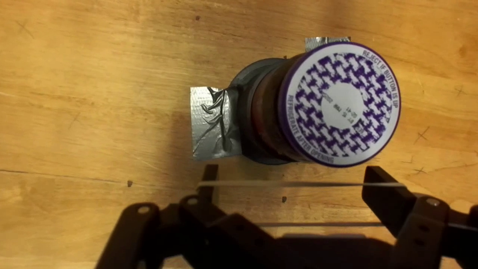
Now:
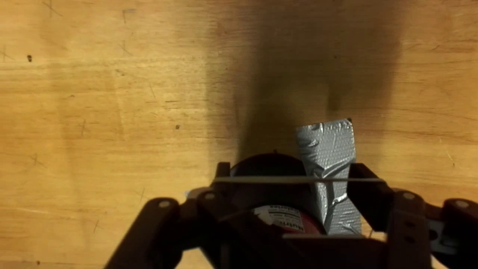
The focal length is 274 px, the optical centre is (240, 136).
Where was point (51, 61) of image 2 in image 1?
out of view
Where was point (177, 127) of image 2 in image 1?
[197, 18]
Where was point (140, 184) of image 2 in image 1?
[143, 73]
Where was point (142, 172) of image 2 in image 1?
[149, 61]
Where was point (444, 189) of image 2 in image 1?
[416, 113]
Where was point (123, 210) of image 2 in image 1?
[115, 103]
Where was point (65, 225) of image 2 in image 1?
[33, 115]
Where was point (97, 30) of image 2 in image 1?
out of view
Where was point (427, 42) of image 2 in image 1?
out of view
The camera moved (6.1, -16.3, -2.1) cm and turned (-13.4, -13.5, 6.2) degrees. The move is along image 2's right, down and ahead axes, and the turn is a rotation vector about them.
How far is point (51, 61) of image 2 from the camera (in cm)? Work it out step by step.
Same point in image 1: out of view, so can't triangulate
Depth ≈ 24.6 cm
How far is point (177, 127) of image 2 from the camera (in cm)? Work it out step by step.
Same point in image 1: (197, 18)
Lens distortion: small
Without the rotation = (197, 18) rotated by (13.4, 13.5, -6.2) degrees = (243, -63)
Shift in y = -63 − 127 = -190 px
Pixels from centre = -63 − 136 = -199 px
Depth = (focal length × move down − pixels from centre × move ahead) / shift = (274 × (-16.3) − (-199) × (-2.1)) / (-190) = (-4466.2 − 417.9) / (-190) = -4884.1 / (-190) = 25.7 cm
